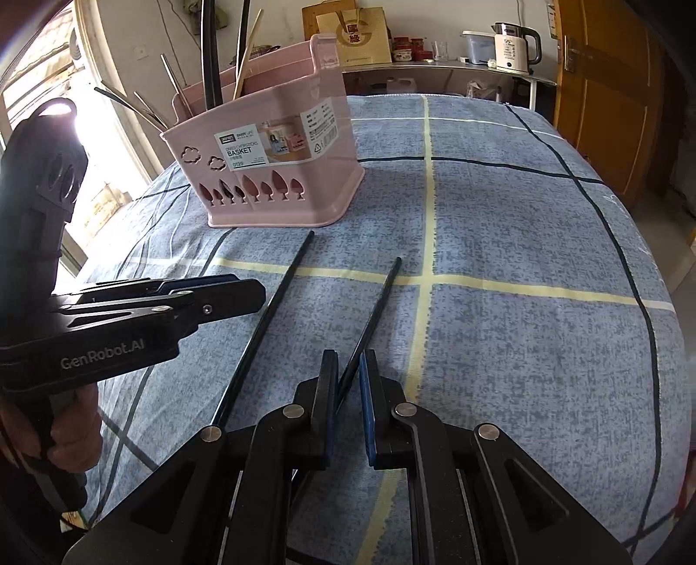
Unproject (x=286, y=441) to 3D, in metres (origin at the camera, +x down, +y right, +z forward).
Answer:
(0.043, -0.017, 0.067)

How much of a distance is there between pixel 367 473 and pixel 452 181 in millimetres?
218

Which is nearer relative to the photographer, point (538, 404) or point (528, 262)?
point (538, 404)

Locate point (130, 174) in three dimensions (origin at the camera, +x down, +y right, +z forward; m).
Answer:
(-0.688, -1.256, 1.062)

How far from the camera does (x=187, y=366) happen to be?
14.5cm

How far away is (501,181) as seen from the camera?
0.632 feet

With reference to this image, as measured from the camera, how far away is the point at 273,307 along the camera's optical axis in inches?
6.24

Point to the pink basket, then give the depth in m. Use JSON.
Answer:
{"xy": [278, 174], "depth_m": 0.175}

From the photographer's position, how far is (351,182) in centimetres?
21.6

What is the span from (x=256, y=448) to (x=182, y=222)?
281 millimetres

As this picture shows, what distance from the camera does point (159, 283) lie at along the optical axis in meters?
0.135

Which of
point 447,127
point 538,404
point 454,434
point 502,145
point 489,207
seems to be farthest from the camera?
point 447,127

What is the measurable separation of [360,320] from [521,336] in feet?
0.284

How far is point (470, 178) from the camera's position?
0.202m

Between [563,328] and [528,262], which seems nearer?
[563,328]

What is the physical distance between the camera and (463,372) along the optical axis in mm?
113

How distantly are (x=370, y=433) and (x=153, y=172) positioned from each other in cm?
161.6

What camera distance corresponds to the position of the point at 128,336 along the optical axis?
6.3cm
